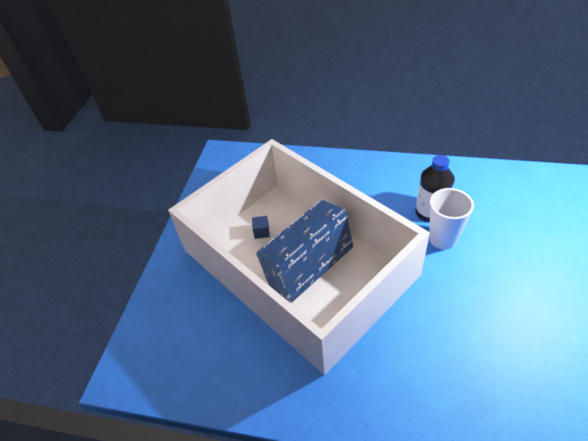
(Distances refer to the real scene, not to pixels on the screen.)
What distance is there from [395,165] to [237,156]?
36.9cm

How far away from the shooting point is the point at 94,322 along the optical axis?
1659 mm

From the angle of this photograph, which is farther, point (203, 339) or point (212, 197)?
point (212, 197)

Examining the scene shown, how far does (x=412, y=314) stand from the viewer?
2.682 feet

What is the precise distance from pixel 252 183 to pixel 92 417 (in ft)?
1.943

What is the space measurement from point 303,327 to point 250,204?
1.260 ft

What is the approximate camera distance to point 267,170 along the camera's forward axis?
0.994m

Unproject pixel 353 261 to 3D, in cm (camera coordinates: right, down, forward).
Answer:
(11.2, 7.7, 89.8)

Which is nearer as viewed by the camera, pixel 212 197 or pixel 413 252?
pixel 413 252

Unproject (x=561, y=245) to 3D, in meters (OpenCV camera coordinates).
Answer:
(0.499, 0.047, 0.886)

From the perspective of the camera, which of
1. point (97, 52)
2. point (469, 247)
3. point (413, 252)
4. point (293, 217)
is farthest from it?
point (97, 52)

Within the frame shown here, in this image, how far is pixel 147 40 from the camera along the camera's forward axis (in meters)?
2.036

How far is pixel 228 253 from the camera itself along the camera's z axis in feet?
2.574

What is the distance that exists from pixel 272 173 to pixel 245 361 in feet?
1.326

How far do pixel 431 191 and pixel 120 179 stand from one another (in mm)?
1637

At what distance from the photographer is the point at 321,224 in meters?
0.832

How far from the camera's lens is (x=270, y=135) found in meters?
2.265

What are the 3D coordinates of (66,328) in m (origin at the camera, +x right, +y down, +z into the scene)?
(-0.790, 0.376, 1.650)

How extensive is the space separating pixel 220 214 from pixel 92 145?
1.642 metres

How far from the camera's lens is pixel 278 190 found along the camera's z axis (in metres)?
1.039

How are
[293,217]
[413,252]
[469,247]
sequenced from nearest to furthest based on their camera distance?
1. [413,252]
2. [469,247]
3. [293,217]

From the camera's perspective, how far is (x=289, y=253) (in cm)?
79.3
